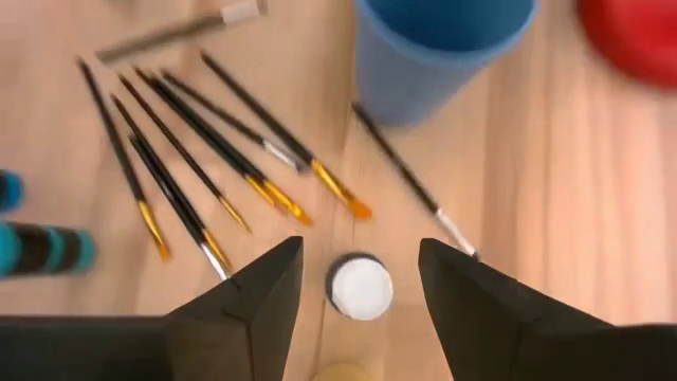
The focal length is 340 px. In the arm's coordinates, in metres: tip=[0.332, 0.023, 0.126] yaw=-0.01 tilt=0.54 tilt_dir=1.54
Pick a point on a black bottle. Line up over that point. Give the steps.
Black bottle: at (360, 286)
Going straight down, the gripper lands at: (348, 253)
Offset right in the image ≈ 0.001 m
Offset up in the image ≈ -0.014 m
Image right, in the arm's axes = (cos(yaw), sin(yaw)) = (cos(-0.01), sin(-0.01)) = (1.000, -0.010)
Image up, in the arm's axes = (-sin(yaw), cos(yaw)) = (0.010, 1.000)
Move = offset right × image right + offset up × image up = 0.001 × (1.000, -0.010) + (-0.014) × (0.010, 1.000) = (0.001, -0.014) m
New position = tip + move = (0.332, 0.023) + (0.001, -0.014) = (0.333, 0.009) m
Length of the move = √(0.001² + (-0.014)²) = 0.014 m
Lined up to begin with (within 0.02 m)? 0.014 < 0.02, so yes
